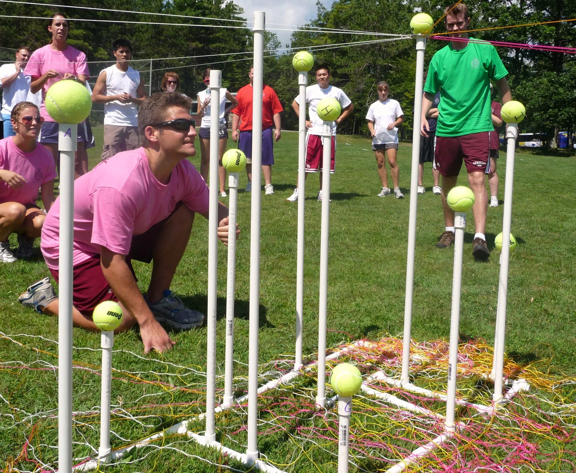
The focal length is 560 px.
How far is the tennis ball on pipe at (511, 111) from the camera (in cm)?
260.0
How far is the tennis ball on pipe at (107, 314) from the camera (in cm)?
186.6
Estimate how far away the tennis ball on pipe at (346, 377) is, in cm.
161.1
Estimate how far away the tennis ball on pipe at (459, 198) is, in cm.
219.3
